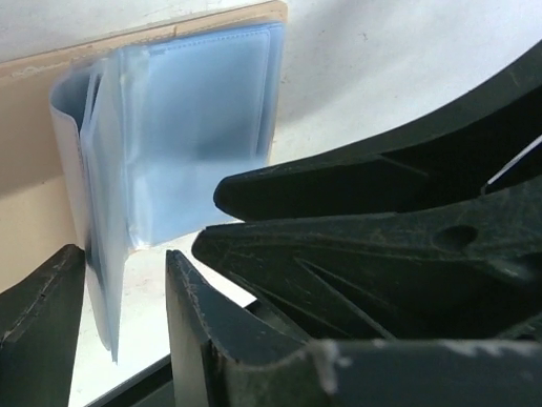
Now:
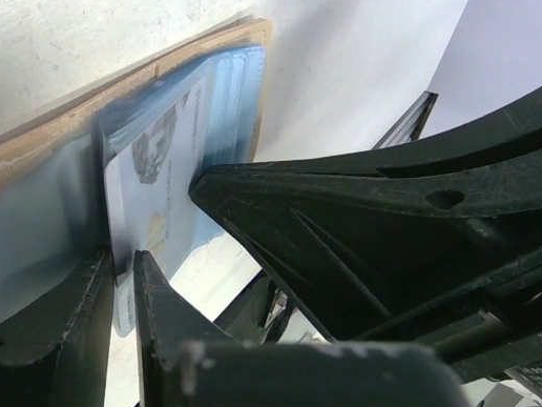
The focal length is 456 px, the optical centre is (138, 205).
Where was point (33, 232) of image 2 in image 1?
[44, 132]
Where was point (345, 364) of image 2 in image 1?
on the gripper
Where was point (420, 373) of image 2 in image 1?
on the gripper
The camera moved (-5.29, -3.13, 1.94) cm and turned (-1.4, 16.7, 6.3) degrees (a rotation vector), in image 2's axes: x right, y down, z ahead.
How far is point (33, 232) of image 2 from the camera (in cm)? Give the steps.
Same point in image 1: (44, 132)
Lens distortion: small
Corrected for the turn = (44, 132) rotated by (1.4, -16.7, -6.3) degrees = (-118, 131)
Disparity in x = -118 − 33 = -151 px
Pixels from centre = -118 − 138 = -256 px
Depth = (focal length × move right − pixels from centre × move ahead) / disparity = (456 × (-5.29) − (-256) × 1.94) / (-151) = (-2412.24 − (-496.64)) / (-151) = -1915.6 / (-151) = 12.7 cm
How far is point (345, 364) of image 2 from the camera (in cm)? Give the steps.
Same point in image 1: it moves with the camera, so can't triangulate
Depth by eye ≈ 3.2 cm
